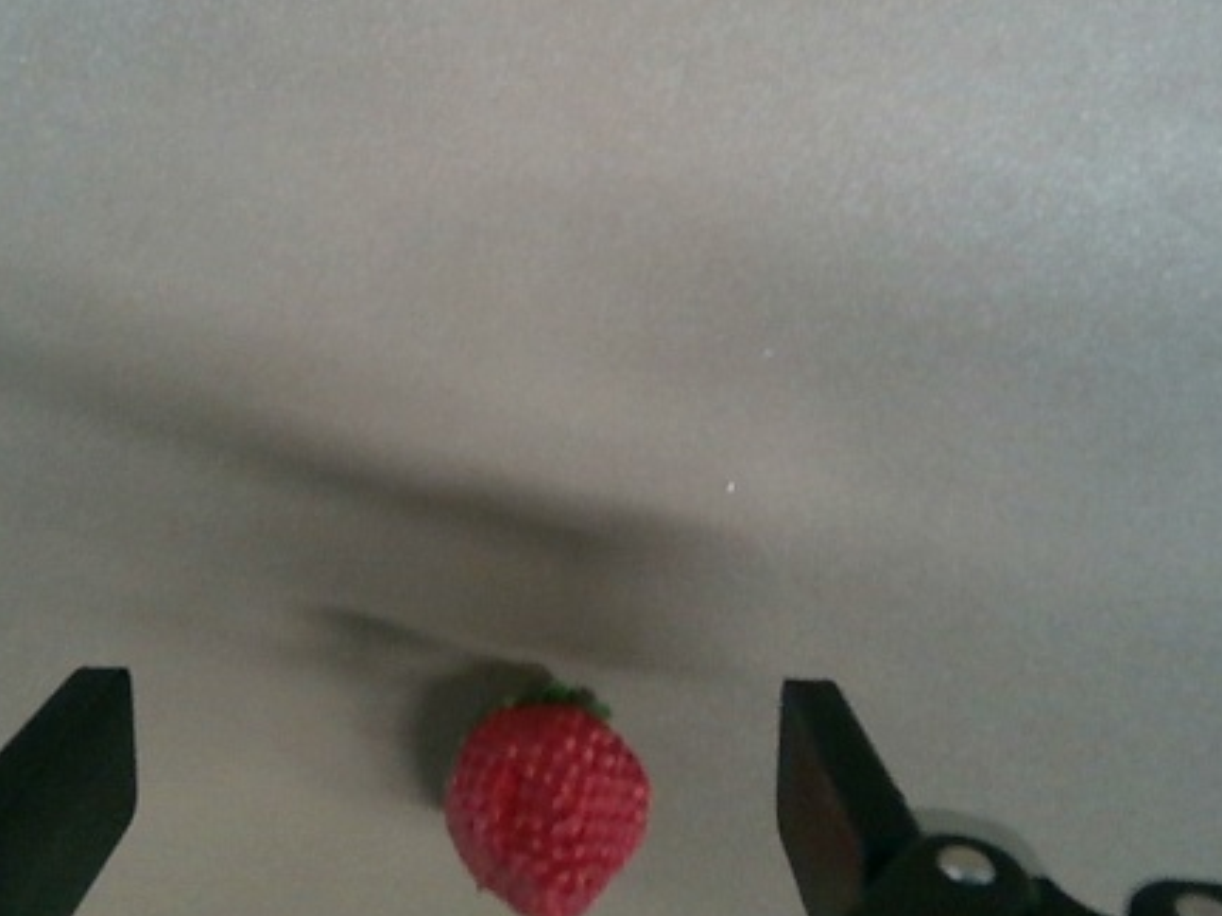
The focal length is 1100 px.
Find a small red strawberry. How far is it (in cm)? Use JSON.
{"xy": [548, 801], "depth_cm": 16.7}
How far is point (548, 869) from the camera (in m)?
0.165
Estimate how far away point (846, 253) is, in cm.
16.6
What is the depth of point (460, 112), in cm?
16.3
